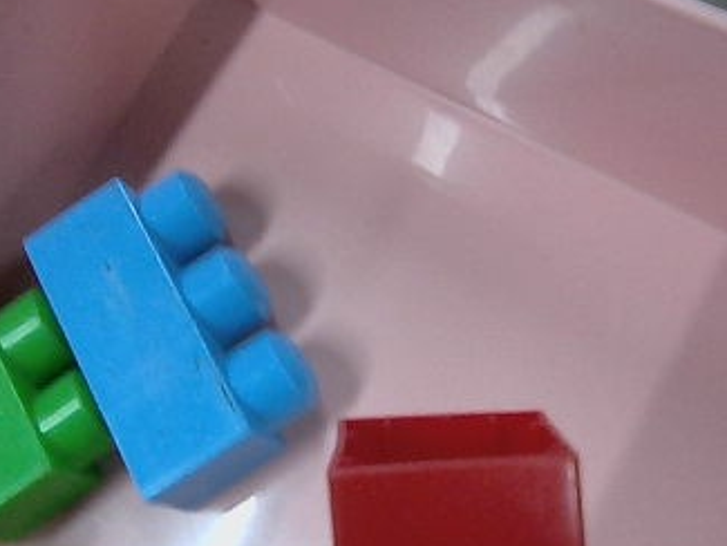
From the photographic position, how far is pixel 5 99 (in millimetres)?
333

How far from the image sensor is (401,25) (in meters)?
0.320

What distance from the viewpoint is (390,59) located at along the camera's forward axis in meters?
0.349

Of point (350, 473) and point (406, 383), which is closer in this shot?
point (350, 473)

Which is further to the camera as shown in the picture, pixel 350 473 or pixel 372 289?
pixel 372 289

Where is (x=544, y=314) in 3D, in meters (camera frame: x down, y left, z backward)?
(0.013, -0.056, -0.322)

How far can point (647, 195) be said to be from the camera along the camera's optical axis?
324 millimetres

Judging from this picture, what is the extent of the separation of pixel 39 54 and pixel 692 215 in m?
0.212

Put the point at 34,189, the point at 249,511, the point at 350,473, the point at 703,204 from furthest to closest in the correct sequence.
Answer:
1. the point at 34,189
2. the point at 249,511
3. the point at 703,204
4. the point at 350,473

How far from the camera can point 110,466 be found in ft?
1.127

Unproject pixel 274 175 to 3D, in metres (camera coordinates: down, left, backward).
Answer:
(-0.034, 0.031, -0.360)

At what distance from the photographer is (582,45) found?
26.7 centimetres

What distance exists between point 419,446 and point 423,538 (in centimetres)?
1.4

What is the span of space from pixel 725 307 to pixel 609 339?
0.035 m

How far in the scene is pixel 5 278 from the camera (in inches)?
14.46

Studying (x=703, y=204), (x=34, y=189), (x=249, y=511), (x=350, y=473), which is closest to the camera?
(x=350, y=473)

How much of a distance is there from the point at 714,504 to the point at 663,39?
0.441ft

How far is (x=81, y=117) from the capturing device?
36.5 centimetres

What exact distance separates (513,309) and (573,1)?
0.106m

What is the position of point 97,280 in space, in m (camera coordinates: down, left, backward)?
(0.002, 0.083, -0.327)

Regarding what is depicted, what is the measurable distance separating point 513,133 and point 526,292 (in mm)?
54

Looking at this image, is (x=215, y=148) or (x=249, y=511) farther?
(x=215, y=148)

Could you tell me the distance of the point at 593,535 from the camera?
0.300 metres
